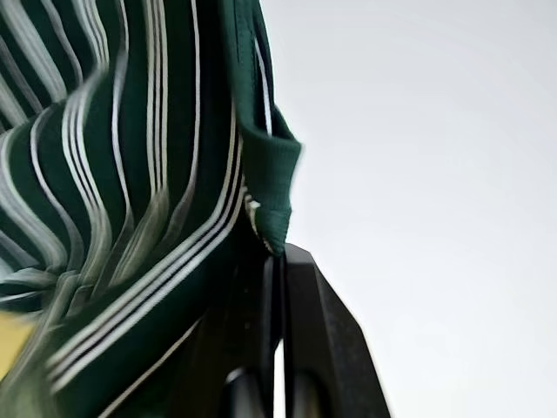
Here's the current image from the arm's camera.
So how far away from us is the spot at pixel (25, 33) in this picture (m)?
0.140m
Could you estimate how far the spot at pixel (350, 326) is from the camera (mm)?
63mm
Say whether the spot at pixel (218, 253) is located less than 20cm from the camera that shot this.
yes
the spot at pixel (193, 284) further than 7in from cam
no
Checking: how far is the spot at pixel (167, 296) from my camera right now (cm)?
7.7cm
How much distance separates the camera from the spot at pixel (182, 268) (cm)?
8.1cm
